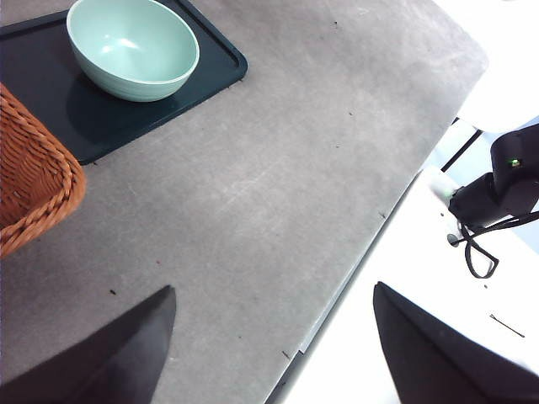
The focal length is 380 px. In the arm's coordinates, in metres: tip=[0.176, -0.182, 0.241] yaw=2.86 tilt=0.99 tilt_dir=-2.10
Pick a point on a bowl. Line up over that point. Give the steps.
Bowl: pixel (133, 46)
Where the gripper would land: (177, 391)
Gap right in the image ≈ -0.101 m
Gap up in the image ≈ 0.338 m
Image right, in the arm's axes = (cos(yaw), sin(yaw)) = (cos(2.86), sin(2.86)) = (-0.961, 0.278)
Image up, in the arm's axes = (-sin(yaw), cos(yaw)) = (-0.278, -0.961)
Move = gap right × image right + gap up × image up = -0.101 × (-0.961, 0.278) + 0.338 × (-0.278, -0.961) = (0.003, -0.353) m
Goal = tip + move = (0.176, -0.182) + (0.003, -0.353) = (0.179, -0.535) m
Distance to move = √(0.003² + (-0.353)²) = 0.353 m
Lined up before moving (within 0.02 m)? 0.353 ≥ 0.02, so no
